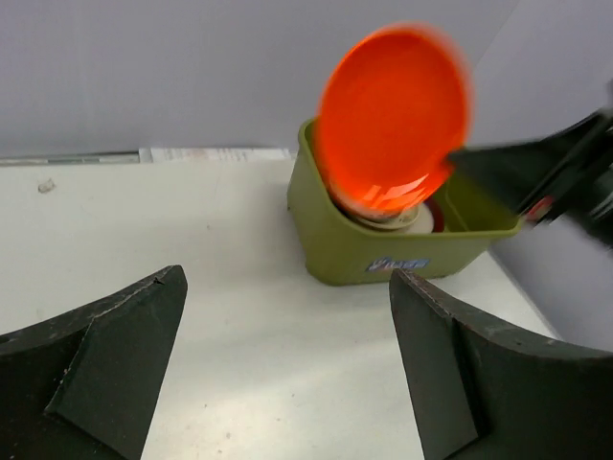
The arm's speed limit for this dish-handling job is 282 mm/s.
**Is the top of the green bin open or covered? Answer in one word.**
Open

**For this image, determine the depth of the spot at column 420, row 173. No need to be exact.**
339 millimetres

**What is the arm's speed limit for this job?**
The arm's speed limit is 282 mm/s.

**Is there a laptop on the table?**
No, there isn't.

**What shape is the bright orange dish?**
The bright orange dish is round.

